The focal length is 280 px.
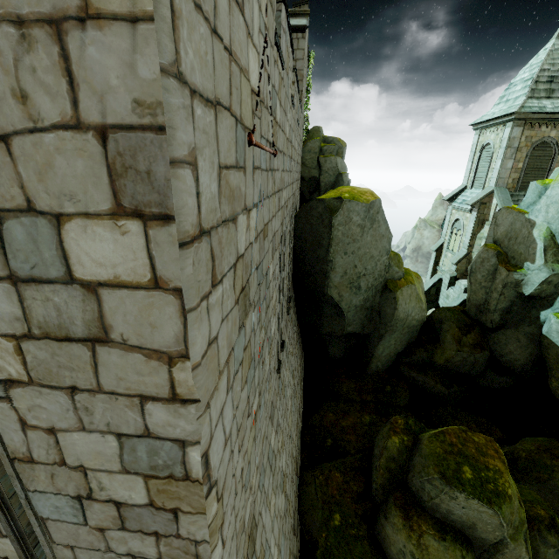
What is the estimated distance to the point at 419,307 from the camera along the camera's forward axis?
41.9ft

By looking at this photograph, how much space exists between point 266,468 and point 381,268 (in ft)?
28.5

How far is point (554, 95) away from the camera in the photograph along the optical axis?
1909 centimetres

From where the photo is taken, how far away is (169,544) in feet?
7.32

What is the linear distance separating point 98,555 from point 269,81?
5.02 meters

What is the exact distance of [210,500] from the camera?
2.05 metres

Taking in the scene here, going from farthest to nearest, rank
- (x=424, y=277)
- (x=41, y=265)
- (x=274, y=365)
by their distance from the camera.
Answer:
(x=424, y=277)
(x=274, y=365)
(x=41, y=265)

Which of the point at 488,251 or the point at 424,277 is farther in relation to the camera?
the point at 424,277

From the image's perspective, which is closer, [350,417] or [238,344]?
[238,344]

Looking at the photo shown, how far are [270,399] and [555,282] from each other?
11616 millimetres

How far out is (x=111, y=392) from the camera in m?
1.70

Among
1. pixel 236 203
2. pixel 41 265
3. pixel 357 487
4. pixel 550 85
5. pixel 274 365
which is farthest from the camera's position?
pixel 550 85

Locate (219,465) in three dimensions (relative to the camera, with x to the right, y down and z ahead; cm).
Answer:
(-47, 146, 220)

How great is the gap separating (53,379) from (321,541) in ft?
28.4

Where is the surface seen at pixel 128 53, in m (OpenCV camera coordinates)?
(-0.57, -0.86, 1.06)

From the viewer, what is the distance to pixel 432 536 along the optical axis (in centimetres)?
636

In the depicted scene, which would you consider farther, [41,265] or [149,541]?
[149,541]

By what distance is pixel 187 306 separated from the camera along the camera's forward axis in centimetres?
145

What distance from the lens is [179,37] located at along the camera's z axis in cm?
114

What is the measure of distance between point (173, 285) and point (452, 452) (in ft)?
28.3

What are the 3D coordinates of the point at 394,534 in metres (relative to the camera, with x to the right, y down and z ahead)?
(2.83, 6.28, 6.88)

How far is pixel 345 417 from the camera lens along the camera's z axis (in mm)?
11602

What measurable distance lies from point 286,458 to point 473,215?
23.4 meters
